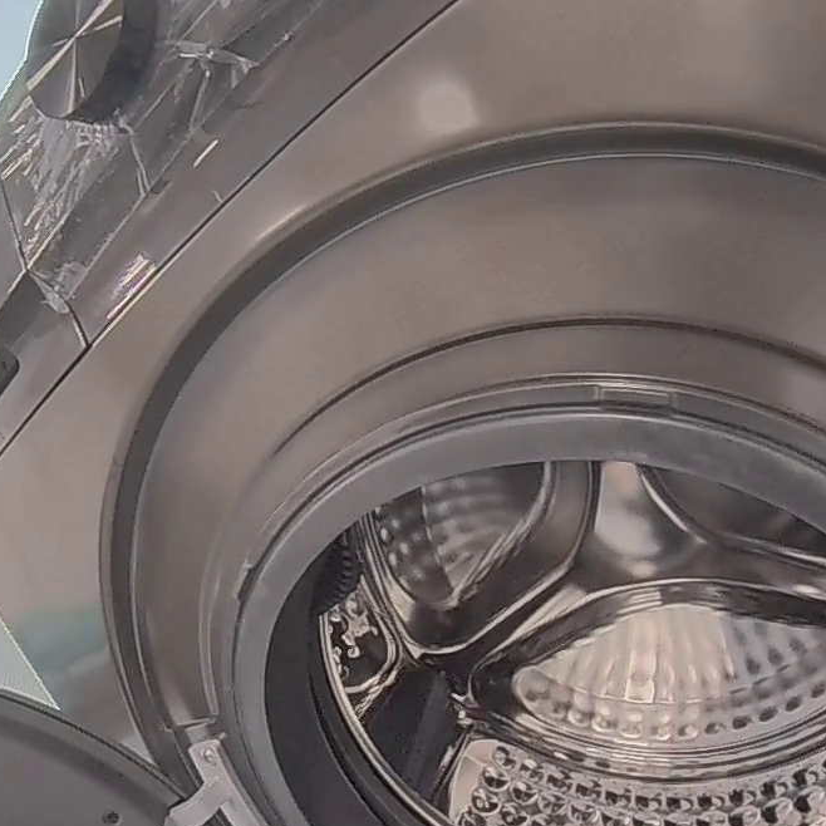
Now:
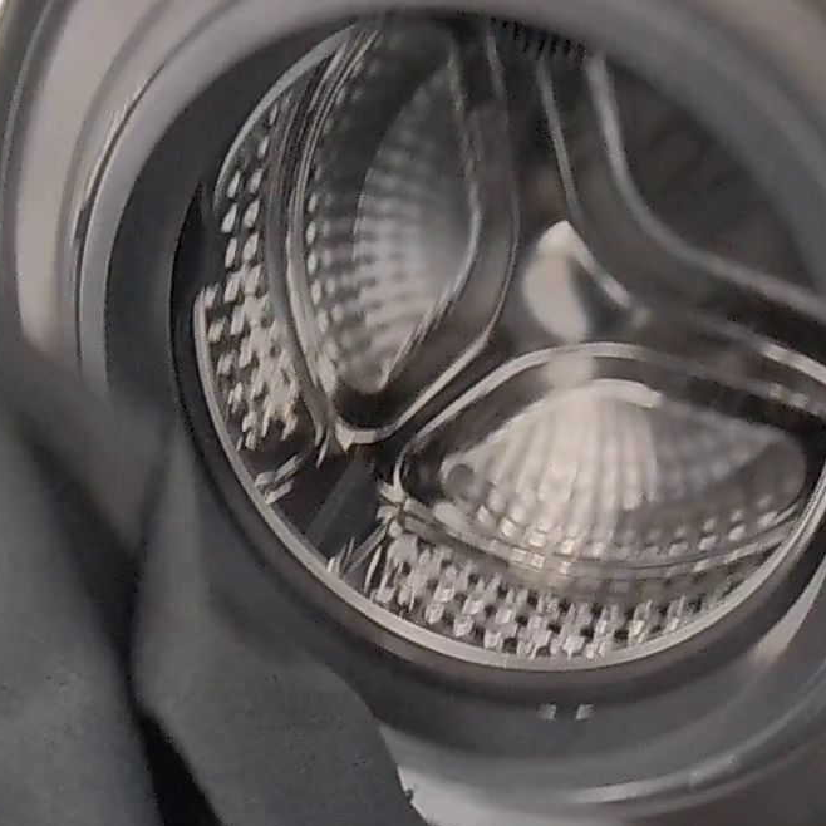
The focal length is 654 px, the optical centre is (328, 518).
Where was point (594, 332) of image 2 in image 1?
[664, 556]
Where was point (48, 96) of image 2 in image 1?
[201, 451]
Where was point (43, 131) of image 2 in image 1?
[194, 481]
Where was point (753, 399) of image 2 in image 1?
[818, 606]
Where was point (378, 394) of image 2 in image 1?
[449, 613]
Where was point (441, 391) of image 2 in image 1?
[514, 614]
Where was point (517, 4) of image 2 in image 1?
[729, 475]
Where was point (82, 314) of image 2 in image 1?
[239, 653]
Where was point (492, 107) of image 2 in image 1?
hidden
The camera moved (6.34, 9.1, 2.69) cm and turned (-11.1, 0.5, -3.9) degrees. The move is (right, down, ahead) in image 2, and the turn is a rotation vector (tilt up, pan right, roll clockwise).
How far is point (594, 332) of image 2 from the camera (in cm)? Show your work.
Same point in image 1: (664, 556)
Lens distortion: too large to triangulate
Estimated depth: about 43.8 cm
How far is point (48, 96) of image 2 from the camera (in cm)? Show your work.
Same point in image 1: (201, 451)
Lens distortion: too large to triangulate
Estimated depth: about 22.5 cm
